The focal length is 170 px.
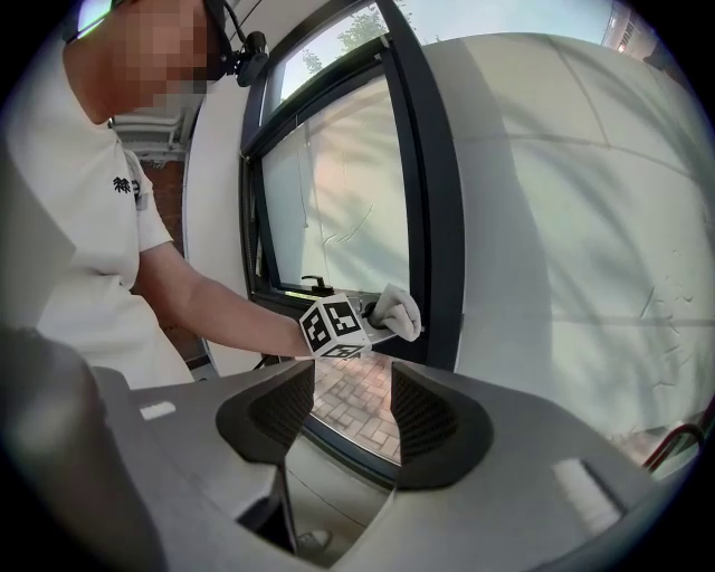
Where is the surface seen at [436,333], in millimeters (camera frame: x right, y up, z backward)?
(160, -105, -310)

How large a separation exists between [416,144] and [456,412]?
0.392 metres

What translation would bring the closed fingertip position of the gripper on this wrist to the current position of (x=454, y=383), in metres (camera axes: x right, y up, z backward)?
(0.049, 0.009, 0.046)

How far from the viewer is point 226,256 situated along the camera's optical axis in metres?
0.694

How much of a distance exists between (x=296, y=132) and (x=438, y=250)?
76.1 centimetres

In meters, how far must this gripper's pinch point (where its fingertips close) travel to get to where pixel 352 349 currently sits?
0.129

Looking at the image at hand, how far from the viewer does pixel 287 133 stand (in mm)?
575

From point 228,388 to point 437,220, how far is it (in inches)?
13.08

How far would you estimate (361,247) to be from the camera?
0.538m

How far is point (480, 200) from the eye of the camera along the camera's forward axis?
289mm

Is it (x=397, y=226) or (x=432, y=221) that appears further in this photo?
(x=397, y=226)

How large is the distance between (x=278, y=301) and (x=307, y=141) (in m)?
0.655

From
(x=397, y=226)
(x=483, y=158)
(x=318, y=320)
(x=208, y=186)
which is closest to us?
(x=318, y=320)

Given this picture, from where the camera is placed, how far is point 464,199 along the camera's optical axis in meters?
0.307

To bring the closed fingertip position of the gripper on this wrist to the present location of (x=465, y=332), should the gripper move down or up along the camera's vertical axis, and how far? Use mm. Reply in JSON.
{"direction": "down", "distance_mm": 74}

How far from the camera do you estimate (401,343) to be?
0.366 metres

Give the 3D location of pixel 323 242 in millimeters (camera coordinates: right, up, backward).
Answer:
(-123, 142, -624)

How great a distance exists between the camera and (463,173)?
29.4 cm

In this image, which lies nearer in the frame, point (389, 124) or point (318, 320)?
point (318, 320)

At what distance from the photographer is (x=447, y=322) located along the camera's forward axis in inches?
11.60

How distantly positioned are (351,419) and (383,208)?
128.9 centimetres

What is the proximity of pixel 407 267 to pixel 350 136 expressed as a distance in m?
0.462

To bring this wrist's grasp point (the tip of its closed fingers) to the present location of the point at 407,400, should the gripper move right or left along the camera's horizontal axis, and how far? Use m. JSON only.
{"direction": "right", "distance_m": 0.033}

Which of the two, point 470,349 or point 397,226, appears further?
point 397,226

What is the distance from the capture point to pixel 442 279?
28.8cm

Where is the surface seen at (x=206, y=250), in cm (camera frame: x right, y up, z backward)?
(-68.2, 13.6, -61.8)

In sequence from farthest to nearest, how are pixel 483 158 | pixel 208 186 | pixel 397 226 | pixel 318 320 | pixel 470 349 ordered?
1. pixel 208 186
2. pixel 397 226
3. pixel 470 349
4. pixel 483 158
5. pixel 318 320
